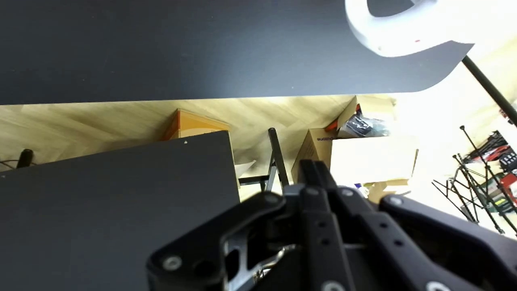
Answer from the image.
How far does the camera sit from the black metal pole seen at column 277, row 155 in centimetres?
170.6 centimeters.

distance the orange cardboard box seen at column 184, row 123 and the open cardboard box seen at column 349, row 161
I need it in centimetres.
94.2 centimeters.

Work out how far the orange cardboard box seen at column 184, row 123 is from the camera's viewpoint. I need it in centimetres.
149.5 centimeters.

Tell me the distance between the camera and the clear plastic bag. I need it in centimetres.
173.9 centimeters.

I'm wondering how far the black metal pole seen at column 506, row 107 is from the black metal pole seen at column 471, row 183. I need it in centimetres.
225.9 centimeters.

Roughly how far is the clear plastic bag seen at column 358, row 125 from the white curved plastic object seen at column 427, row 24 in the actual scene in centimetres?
156.1 centimeters.

